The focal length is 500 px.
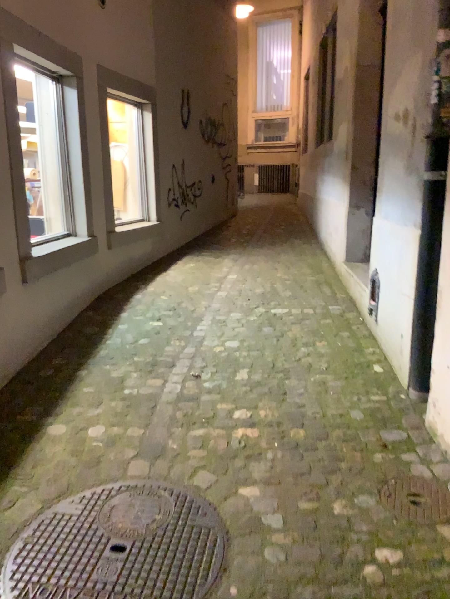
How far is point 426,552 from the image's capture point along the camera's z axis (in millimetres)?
1565

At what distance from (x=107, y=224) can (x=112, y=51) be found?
1403 millimetres

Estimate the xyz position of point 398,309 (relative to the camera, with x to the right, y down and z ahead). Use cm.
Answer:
(96, 9, 275)

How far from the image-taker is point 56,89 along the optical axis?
12.3ft

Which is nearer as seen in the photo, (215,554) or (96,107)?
(215,554)

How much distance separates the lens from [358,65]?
4109mm

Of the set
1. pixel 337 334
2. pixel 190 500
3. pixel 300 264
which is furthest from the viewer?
pixel 300 264

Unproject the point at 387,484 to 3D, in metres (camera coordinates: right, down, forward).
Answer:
(0.62, 0.73, 1.90)

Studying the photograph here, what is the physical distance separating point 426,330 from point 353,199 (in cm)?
228

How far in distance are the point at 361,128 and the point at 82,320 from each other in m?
2.77

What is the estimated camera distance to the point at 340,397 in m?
2.48

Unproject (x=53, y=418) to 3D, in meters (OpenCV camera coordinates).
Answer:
(-0.80, 0.59, 2.35)

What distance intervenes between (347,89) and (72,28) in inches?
88.8

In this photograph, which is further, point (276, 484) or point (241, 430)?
point (241, 430)

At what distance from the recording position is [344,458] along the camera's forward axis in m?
2.04

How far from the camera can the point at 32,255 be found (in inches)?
116

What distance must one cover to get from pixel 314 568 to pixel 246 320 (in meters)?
2.14

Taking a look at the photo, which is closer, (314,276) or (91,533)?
(91,533)

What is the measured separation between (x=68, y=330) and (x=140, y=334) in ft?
1.70

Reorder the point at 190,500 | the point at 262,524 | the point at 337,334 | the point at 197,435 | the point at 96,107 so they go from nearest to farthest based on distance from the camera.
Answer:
the point at 262,524 < the point at 190,500 < the point at 197,435 < the point at 337,334 < the point at 96,107

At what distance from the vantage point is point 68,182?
3.91 m

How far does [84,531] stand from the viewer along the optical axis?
5.54 ft

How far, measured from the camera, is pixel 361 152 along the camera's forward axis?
426 cm
